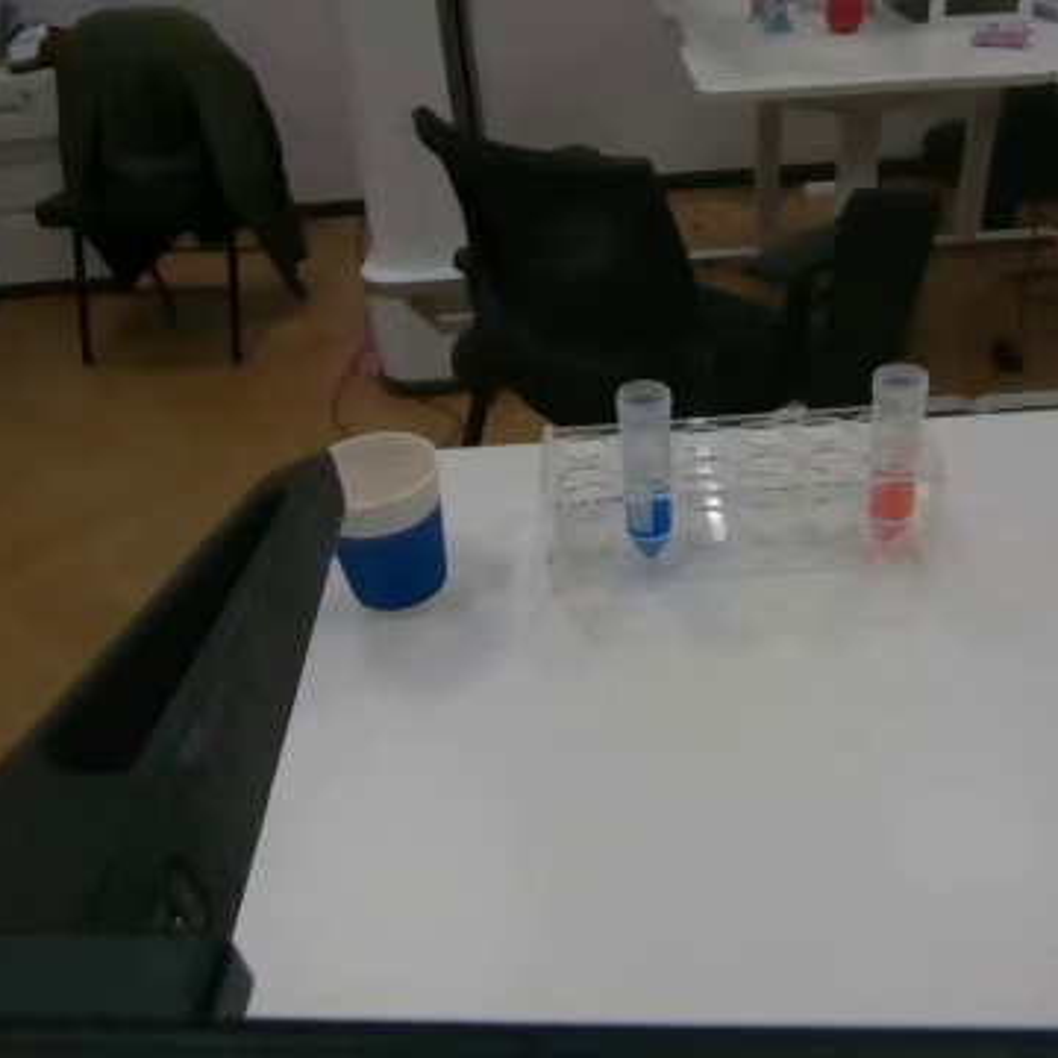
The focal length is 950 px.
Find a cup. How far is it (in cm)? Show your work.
Position in the image: (389, 553)
Edge pixels: (383, 433), (394, 609)
Size in the image = √((394 - 383)² + (609 - 433)²) = 176 px
Physical size ≈ 10.4 cm
Depth = focal length · physical size / size in the image = 950 · 10.4 / 176 = 56.1 cm
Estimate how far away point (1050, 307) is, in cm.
243.4
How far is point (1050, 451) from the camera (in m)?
0.670
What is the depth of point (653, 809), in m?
0.454
